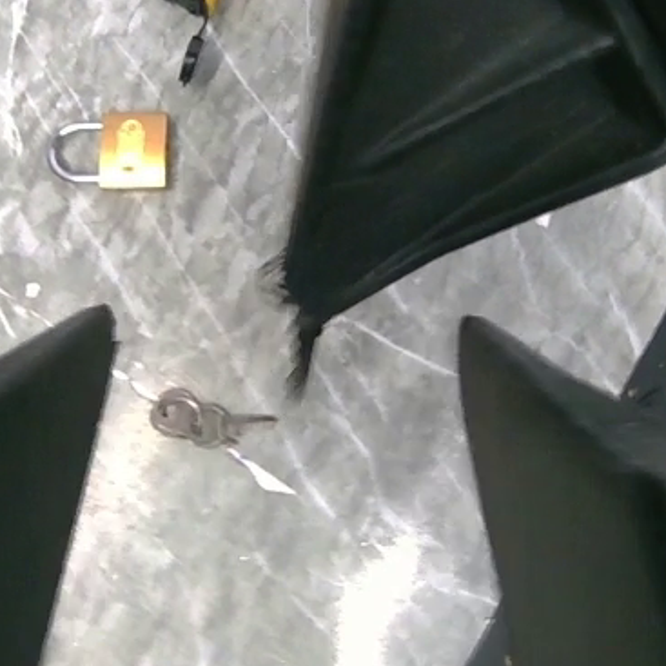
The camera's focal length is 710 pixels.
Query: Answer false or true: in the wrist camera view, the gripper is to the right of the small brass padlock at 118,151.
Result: true
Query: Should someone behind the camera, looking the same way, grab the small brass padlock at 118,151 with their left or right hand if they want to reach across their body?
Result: right
